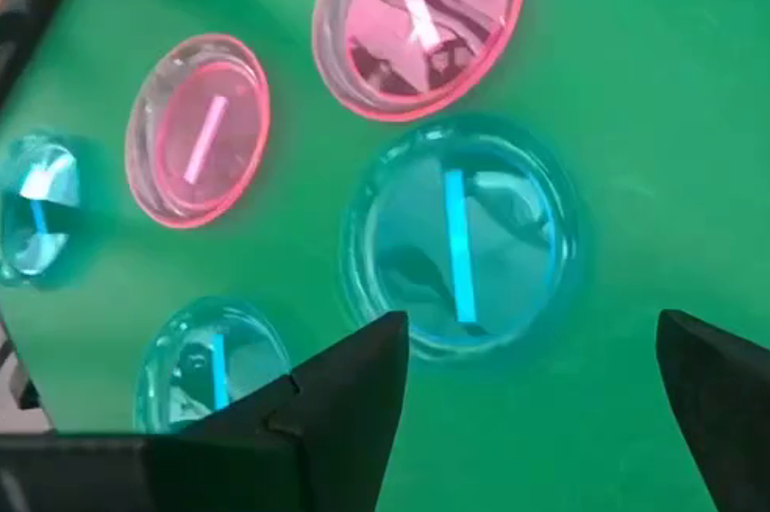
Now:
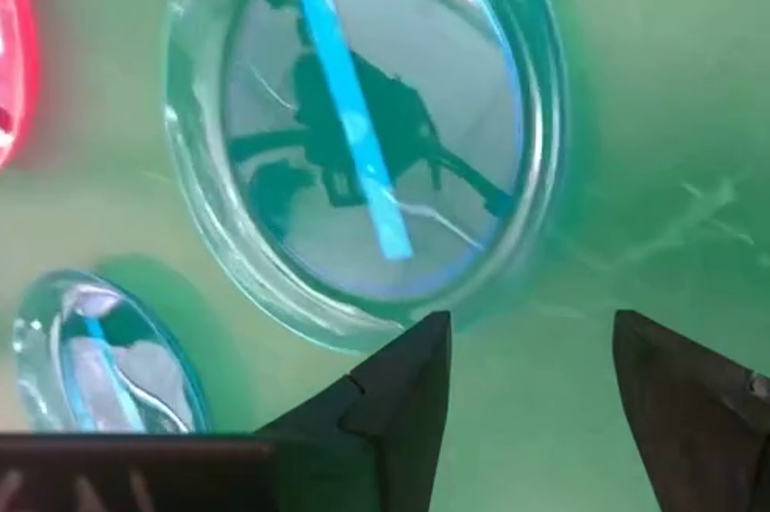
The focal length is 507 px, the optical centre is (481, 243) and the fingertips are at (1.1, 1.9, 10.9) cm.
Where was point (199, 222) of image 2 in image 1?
[346, 283]
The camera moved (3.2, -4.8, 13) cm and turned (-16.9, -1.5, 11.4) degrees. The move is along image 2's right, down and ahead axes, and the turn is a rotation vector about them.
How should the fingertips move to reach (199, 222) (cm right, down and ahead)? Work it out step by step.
Match in image 1: (346, 283)
Lens distortion: small
With the camera's turn undone = (346, 283) rotated by (16.9, 1.5, -11.4) degrees = (354, 158)
Shift in x = 354 - 199 = 155 px
Pixels from centre = 354 - 481 = -127 px
Depth = (focal length * move right - pixels from centre * move ahead) / shift = (507 * 3.2 - (-127) * 13) / 155 = (1622.4 - (-1651)) / 155 = 3273.4 / 155 = 21.1 cm
Right of the camera ≈ -11.9 cm
Down from the camera ≈ -0.9 cm
From the fingertips = (right, down, depth) - fingertips = (-11.9, -0.9, 21.1) - (1.1, 1.9, 10.9) = (-13.0, -2.8, 10.2) cm
Would the fingertips close on that exact spot? no
